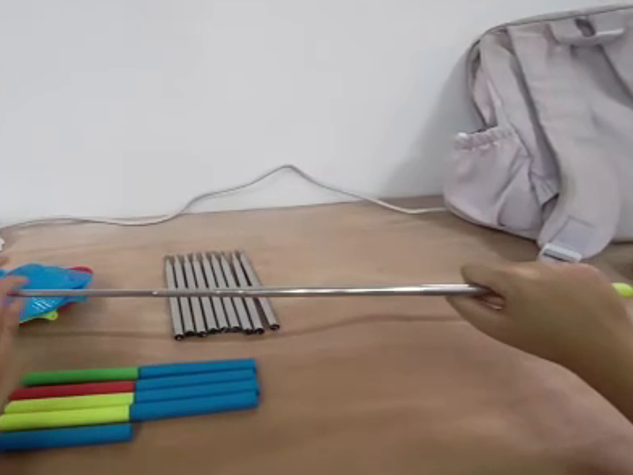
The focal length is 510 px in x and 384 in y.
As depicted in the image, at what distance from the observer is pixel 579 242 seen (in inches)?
24.88

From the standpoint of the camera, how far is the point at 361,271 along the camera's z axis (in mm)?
622

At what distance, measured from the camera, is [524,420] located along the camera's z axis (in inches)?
18.02

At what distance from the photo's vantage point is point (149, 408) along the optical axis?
0.414 meters

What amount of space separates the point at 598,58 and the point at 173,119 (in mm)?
555

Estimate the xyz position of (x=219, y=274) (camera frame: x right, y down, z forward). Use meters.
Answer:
(-0.106, 0.052, 0.594)

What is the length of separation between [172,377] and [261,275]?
0.189 m

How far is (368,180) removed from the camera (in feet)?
2.600

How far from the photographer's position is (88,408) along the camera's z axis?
40.6 cm

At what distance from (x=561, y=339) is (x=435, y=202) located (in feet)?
1.394

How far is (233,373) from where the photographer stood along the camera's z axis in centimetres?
44.9

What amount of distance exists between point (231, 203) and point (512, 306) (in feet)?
1.455

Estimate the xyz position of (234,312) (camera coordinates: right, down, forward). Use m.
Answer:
(-0.080, 0.091, 0.531)

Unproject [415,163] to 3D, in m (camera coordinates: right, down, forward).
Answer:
(0.141, -0.142, 0.802)

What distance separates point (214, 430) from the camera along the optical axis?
415mm

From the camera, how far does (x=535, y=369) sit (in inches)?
19.75
